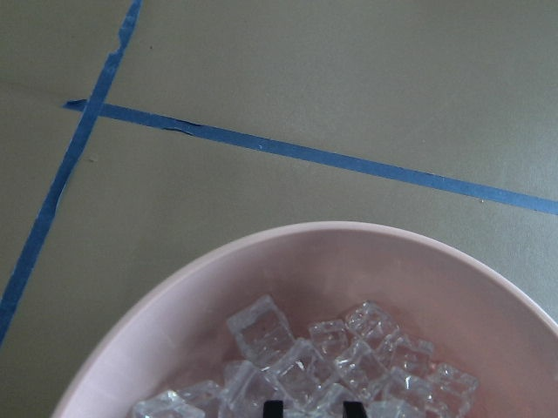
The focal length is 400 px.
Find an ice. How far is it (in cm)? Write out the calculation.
Location: (260, 330)
Edge pixels: (246, 308), (278, 357)
Span in pixels = sqrt((278 - 246)^2 + (357 - 308)^2) = 59 px
True span ≈ 2.8 cm
Distance from the camera = focal length * true span / span in pixels = 400 * 2.8 / 59 = 19.0 cm
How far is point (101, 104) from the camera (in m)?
0.269
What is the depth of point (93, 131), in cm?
26.2
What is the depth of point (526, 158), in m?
0.294
